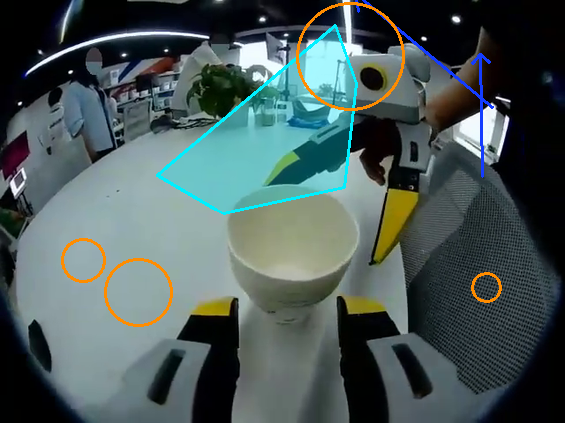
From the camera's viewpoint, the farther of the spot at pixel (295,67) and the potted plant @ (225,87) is the spot at pixel (295,67).
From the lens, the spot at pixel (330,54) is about 378.3 cm away.
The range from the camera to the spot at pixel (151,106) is 159.2 cm.
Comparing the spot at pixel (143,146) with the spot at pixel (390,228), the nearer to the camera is the spot at pixel (390,228).
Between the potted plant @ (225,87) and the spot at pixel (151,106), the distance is 197.1 cm.
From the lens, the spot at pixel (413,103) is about 10.8 cm away.
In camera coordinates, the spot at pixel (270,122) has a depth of 74.4 cm.
